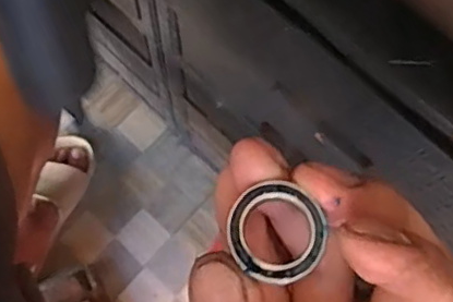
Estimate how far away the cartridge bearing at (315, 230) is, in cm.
15.9
